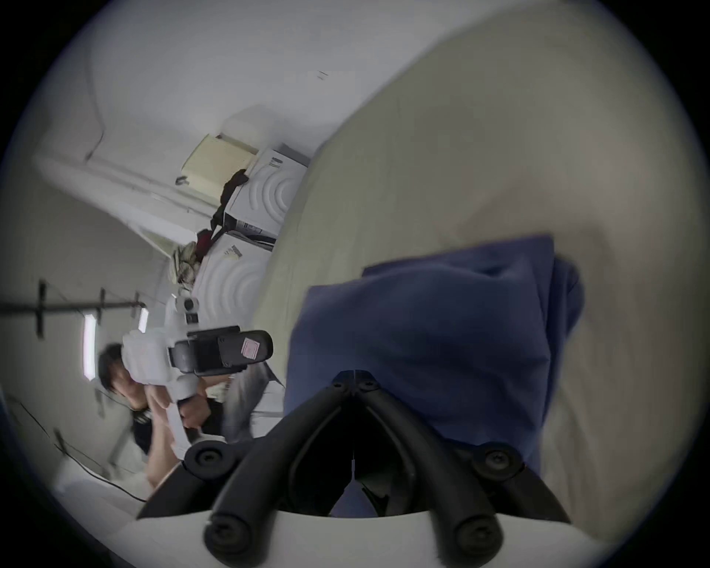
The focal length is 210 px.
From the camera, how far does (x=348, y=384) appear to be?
3.65 inches

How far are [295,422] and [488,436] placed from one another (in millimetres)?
96

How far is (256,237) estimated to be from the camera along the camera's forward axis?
113.9 centimetres

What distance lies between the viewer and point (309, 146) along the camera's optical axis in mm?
1237

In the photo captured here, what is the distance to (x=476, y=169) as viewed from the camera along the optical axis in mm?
142

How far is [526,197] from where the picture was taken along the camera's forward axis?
0.101 metres

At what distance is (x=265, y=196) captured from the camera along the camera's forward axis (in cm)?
110.9

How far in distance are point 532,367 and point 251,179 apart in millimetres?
1392

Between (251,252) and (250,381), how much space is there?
0.671m

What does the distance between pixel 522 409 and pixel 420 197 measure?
0.195m

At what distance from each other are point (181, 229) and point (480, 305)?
7.631ft

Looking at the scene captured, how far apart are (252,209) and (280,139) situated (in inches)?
23.99

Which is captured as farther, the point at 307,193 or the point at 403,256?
the point at 307,193

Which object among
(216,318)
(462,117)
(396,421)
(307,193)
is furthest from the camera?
(216,318)

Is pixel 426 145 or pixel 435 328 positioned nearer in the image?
pixel 435 328

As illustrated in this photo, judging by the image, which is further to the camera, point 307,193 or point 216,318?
point 216,318

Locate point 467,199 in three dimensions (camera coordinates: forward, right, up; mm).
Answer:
(144, 90, 68)

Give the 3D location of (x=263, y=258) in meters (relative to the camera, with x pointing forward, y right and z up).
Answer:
(1.093, -0.510, 0.143)

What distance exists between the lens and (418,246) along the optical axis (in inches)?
6.92

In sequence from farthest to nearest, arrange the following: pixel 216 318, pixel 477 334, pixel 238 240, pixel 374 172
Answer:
pixel 238 240
pixel 216 318
pixel 374 172
pixel 477 334

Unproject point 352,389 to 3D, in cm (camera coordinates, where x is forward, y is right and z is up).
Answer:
(8.8, -0.1, -4.8)

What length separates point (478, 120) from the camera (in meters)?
0.149

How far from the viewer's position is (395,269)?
186mm
